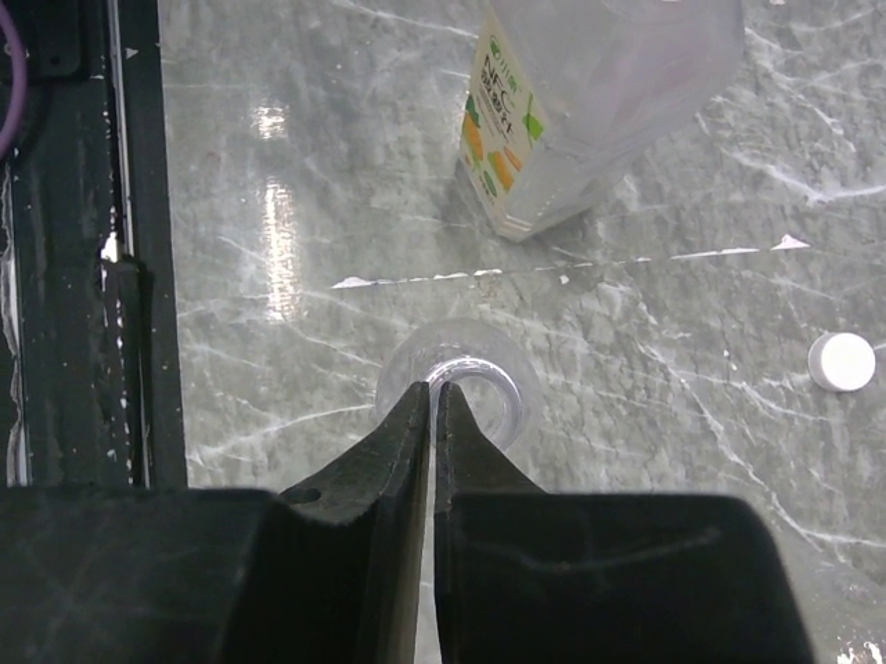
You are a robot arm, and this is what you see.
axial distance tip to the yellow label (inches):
5.6
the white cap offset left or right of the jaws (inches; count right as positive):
+10.3
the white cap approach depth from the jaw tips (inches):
5.3
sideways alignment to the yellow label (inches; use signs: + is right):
+1.1
